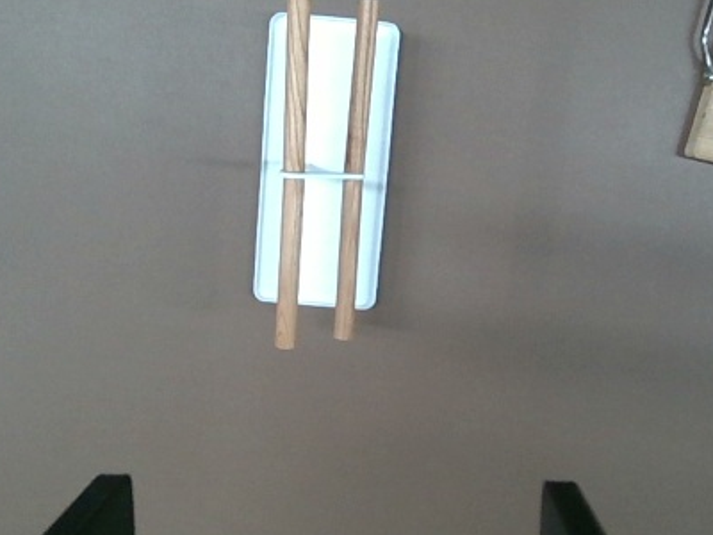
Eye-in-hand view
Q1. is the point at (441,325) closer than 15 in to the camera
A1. no

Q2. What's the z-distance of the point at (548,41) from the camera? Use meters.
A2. approx. 0.567 m

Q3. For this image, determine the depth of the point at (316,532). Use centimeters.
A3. approx. 65.5 cm

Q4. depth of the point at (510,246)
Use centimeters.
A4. approx. 60.2 cm

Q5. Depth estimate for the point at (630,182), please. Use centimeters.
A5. approx. 59.1 cm

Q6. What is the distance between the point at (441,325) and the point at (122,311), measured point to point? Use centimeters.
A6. approx. 28.1 cm

